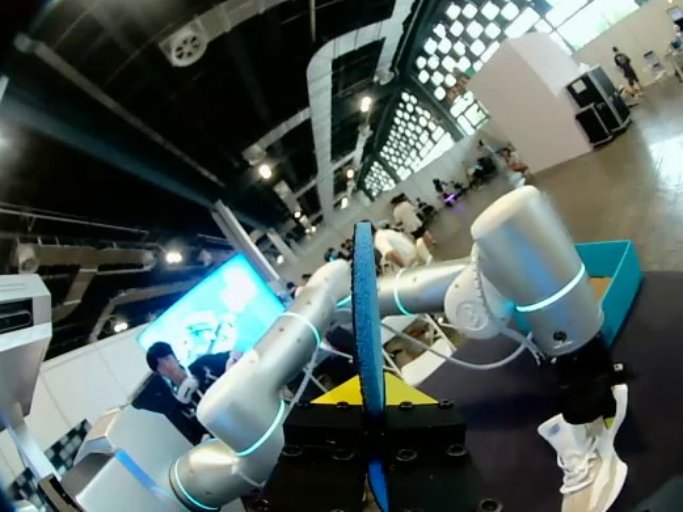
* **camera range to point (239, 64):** 3877 millimetres
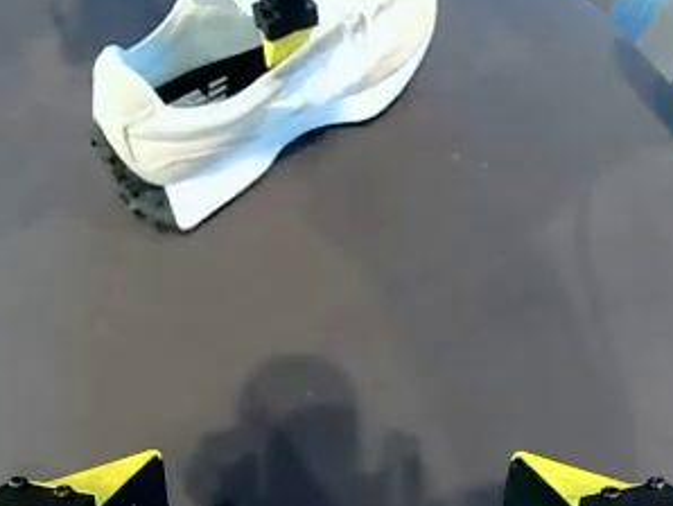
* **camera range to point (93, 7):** 400 millimetres
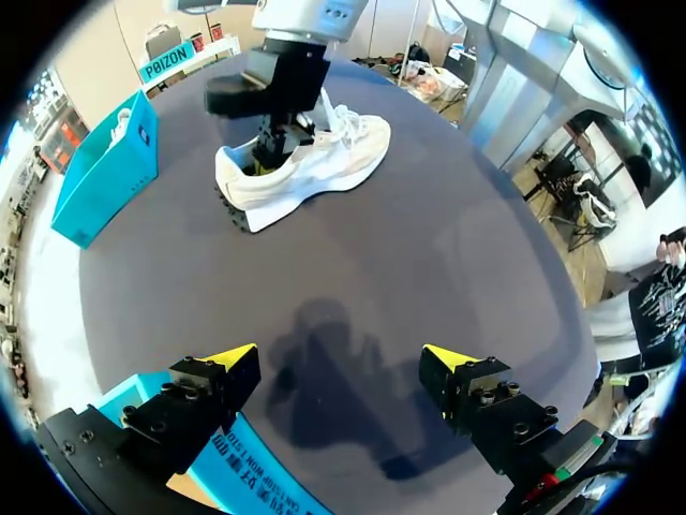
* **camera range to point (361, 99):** 432 millimetres
